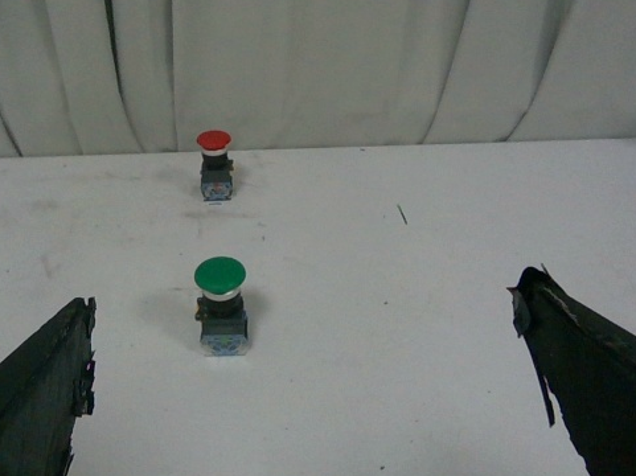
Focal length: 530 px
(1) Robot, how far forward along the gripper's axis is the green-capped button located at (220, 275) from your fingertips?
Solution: 224 mm
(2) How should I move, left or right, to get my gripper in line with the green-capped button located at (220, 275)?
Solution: left
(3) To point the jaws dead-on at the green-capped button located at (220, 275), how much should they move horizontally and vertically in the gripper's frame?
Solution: 25 mm to the left / 183 mm down
